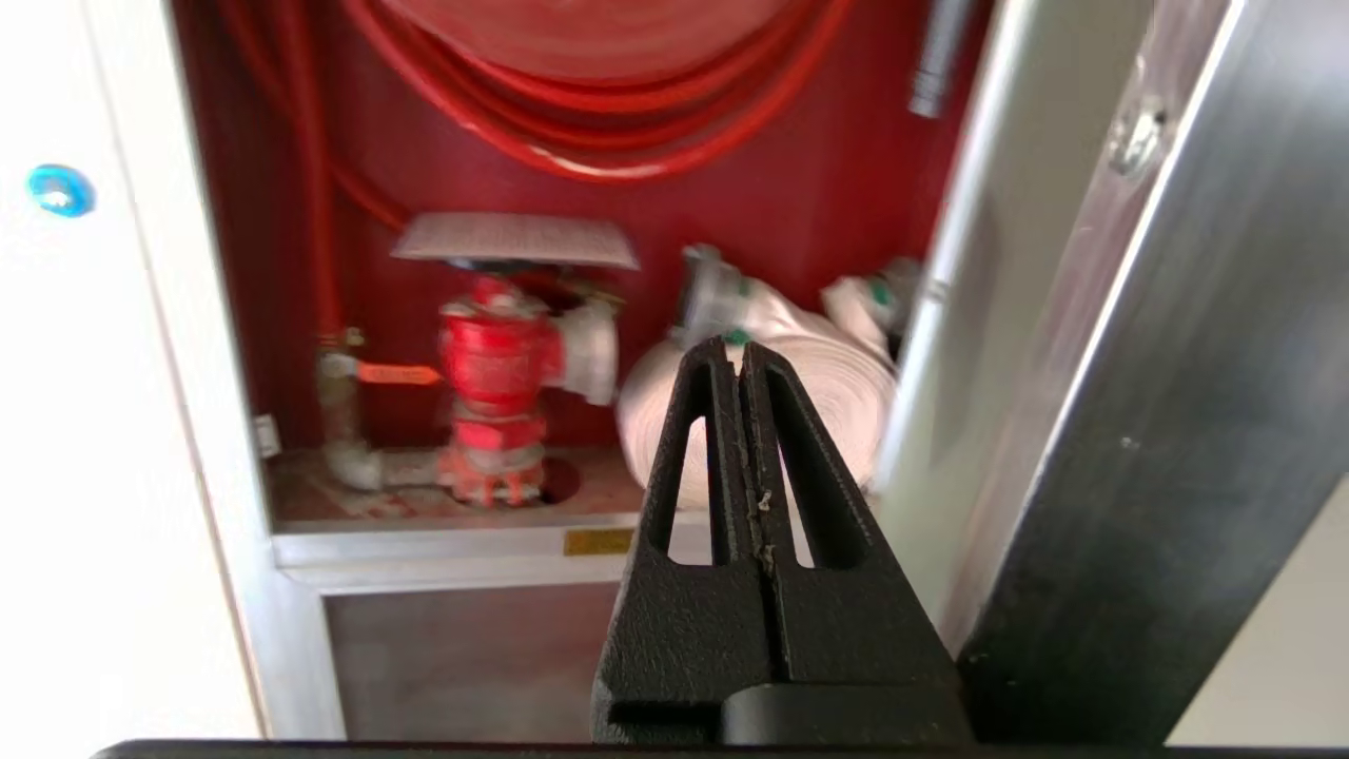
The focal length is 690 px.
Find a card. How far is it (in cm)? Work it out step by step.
Location: (513, 239)
Edges: (404, 233), (629, 244)
Apparent size = sqrt((629 - 404)^2 + (244 - 233)^2) = 225 px
Real size ≈ 19.5 cm
Depth = focal length * real size / apparent size = 690 * 19.5 / 225 = 59.8 cm
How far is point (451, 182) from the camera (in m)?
0.668
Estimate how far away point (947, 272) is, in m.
0.612
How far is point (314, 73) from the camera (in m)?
0.554
